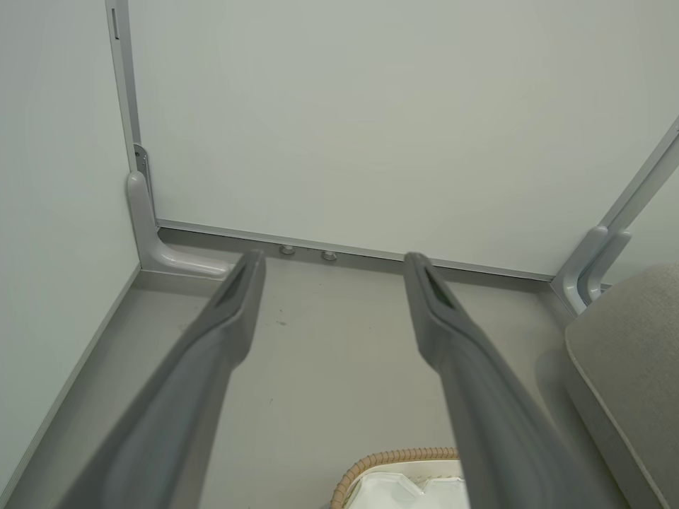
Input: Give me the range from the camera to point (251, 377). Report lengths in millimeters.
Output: 572mm
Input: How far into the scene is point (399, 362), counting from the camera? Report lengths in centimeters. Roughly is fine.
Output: 66cm
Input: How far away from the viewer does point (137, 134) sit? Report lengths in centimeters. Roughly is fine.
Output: 57cm
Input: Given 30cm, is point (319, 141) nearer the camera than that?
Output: no
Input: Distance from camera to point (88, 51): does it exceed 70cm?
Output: no
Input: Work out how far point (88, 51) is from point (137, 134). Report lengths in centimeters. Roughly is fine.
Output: 24cm
